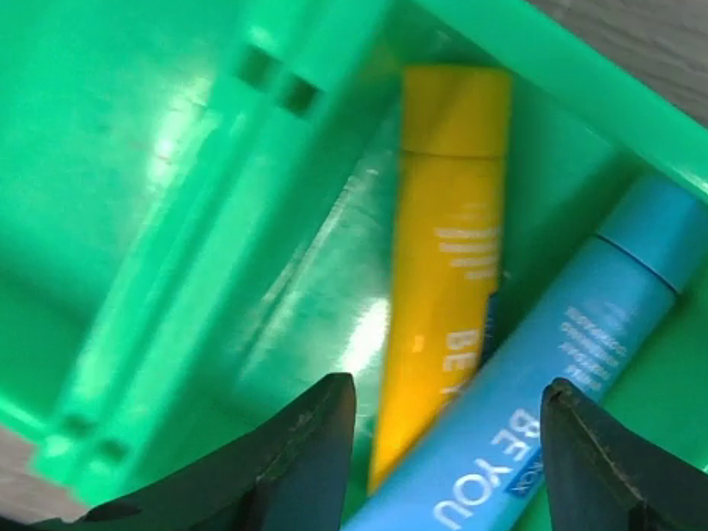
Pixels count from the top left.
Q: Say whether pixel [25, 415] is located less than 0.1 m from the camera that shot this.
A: Nope.
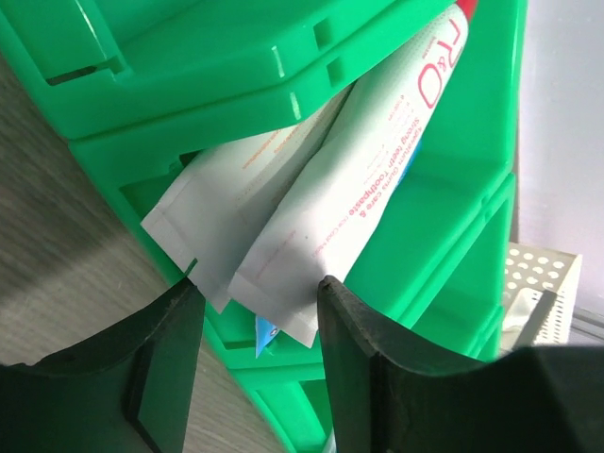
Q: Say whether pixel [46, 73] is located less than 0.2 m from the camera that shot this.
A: Yep.
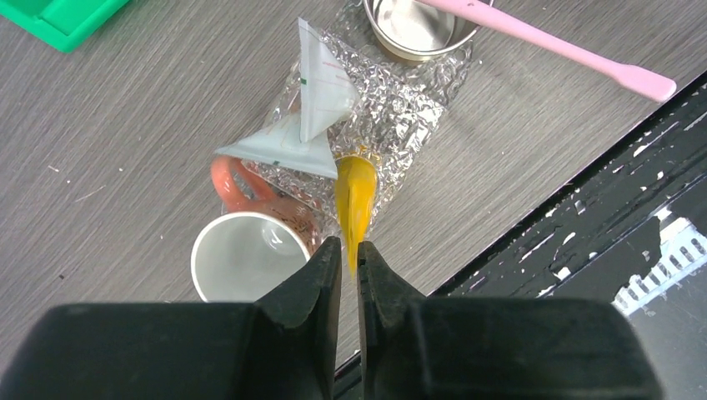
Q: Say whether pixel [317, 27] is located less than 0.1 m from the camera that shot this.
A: Nope.
